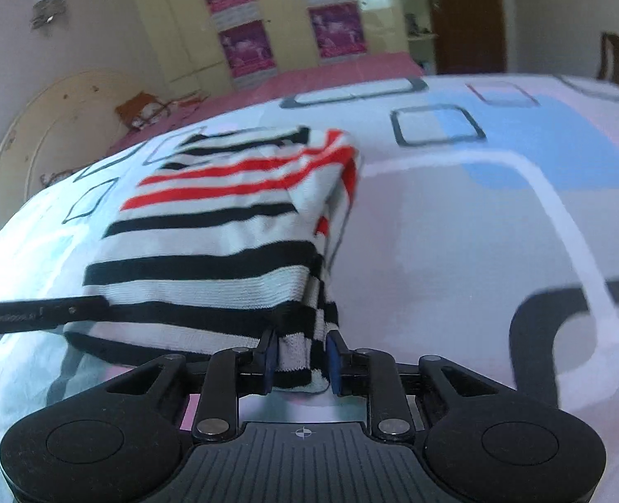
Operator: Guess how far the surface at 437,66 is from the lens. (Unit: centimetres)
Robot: roughly 236.9 centimetres
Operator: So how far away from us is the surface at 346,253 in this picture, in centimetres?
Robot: roughly 22.0 centimetres
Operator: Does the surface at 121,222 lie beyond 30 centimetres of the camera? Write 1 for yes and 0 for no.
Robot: 0
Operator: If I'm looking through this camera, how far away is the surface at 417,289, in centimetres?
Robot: roughly 18.4 centimetres
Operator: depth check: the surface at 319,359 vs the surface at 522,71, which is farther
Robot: the surface at 522,71
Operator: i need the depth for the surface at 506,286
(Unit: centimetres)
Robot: roughly 16.6 centimetres
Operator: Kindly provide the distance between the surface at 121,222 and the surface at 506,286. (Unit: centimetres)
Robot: roughly 29.1 centimetres
